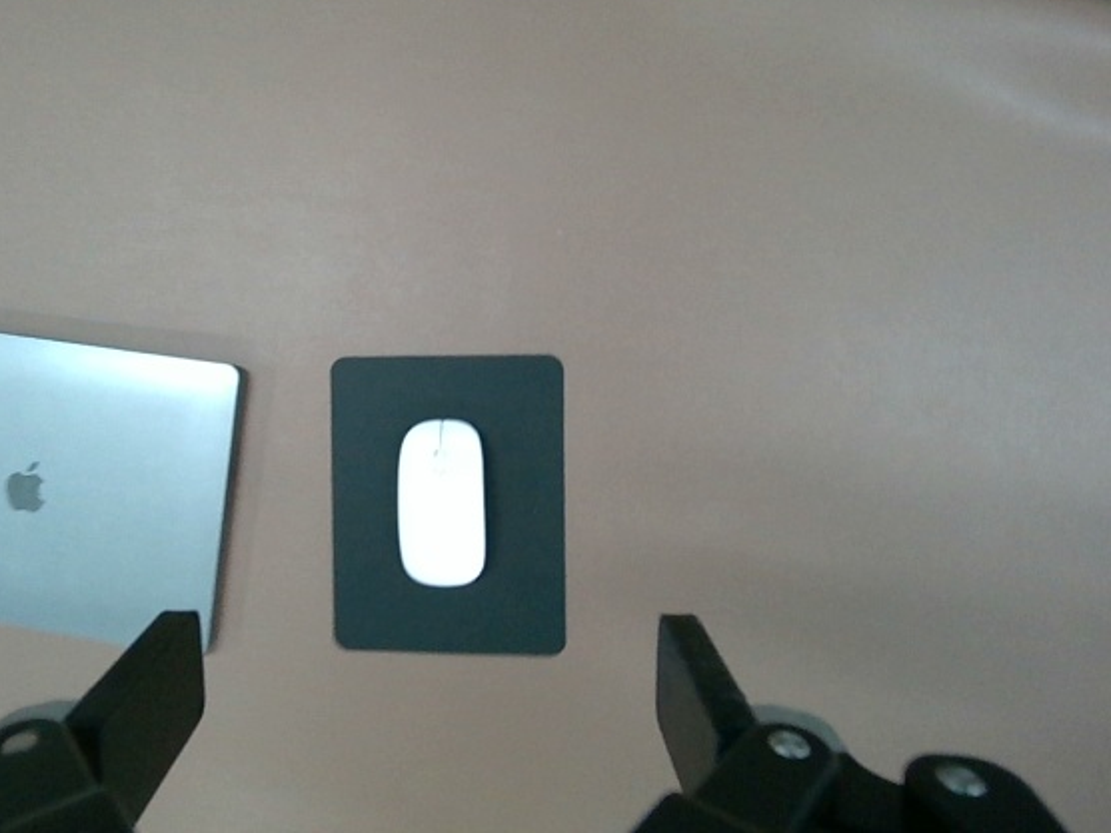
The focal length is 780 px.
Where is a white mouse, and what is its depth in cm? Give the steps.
Position in the image: (442, 462)
Edges: (441, 420), (441, 586)
Apparent size = 586 - 420 = 166 px
Real size ≈ 11.2 cm
Distance = focal length · real size / apparent size = 780 · 11.2 / 166 = 52.6 cm
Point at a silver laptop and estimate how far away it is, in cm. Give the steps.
Position in the image: (28, 482)
Edges: (12, 624), (51, 340)
Apparent size = √((51 - 12)² + (624 - 340)²) = 287 px
Real size ≈ 21.0 cm
Distance = focal length · real size / apparent size = 780 · 21.0 / 287 = 57.1 cm
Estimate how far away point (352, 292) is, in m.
0.548
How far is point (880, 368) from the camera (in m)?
0.518
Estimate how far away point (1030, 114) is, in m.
0.511
